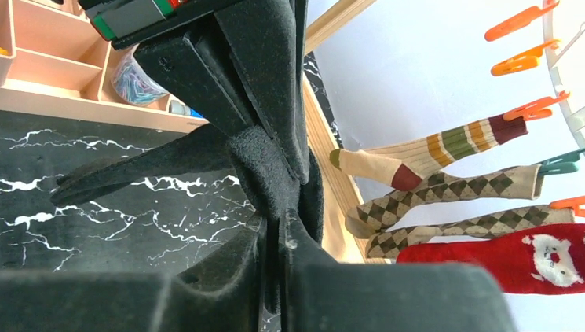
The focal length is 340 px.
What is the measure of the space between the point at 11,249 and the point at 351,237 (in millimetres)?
545

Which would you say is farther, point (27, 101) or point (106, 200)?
point (106, 200)

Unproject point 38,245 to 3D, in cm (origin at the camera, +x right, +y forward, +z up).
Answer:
(-23.6, 31.1, -7.4)

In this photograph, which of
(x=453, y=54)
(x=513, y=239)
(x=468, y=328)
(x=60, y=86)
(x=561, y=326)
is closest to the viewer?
(x=468, y=328)

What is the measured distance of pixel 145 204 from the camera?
40.2cm

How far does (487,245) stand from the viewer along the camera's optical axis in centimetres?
42.9

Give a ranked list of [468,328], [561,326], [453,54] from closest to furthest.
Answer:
[468,328] < [561,326] < [453,54]

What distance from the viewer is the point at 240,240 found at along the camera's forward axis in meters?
0.101

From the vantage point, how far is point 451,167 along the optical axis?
1.953 feet

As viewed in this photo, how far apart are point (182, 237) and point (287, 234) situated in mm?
351

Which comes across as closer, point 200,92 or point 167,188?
point 200,92

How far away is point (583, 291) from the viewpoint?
34.7 cm

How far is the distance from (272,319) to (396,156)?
1.054ft

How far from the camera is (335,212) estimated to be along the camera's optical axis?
67.9 centimetres

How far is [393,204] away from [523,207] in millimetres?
188

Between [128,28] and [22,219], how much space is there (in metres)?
0.301

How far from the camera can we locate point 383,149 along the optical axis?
58.4cm

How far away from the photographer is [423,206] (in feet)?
1.988

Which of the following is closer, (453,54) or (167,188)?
(167,188)

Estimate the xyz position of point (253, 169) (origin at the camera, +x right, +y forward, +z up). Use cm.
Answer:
(-1.4, 12.3, -0.1)

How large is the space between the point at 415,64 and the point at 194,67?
0.702 metres

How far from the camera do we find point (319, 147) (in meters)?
0.691

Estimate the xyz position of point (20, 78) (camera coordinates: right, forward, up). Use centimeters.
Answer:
(-26.1, 32.3, 8.4)
